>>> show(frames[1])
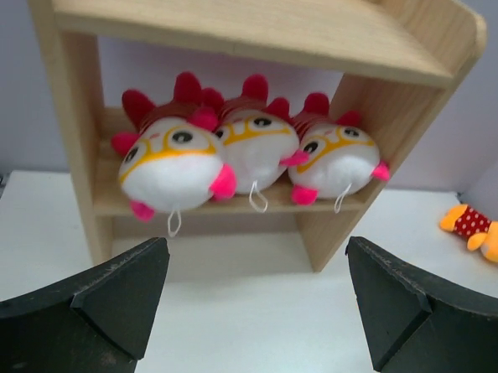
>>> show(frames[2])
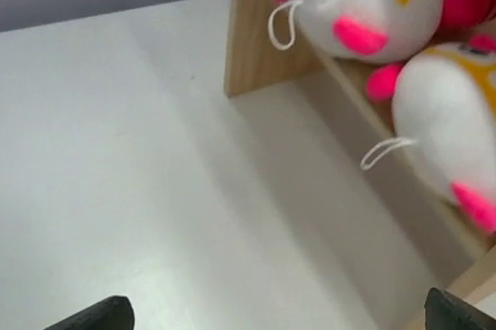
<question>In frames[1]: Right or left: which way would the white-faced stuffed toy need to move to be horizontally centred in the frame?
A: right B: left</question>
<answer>A: right</answer>
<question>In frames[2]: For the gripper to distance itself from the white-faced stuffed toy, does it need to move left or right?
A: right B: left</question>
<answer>B: left</answer>
